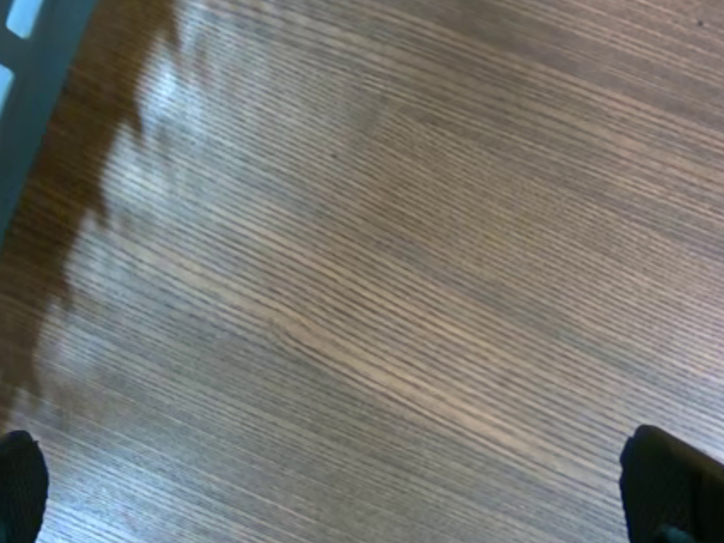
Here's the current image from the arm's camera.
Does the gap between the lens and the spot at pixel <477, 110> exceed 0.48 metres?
no

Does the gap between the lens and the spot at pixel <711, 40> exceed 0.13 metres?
yes

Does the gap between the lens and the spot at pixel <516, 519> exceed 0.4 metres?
no

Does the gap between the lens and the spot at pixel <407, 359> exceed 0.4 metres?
no

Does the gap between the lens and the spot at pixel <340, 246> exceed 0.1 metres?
yes

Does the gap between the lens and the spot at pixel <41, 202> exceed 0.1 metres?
yes

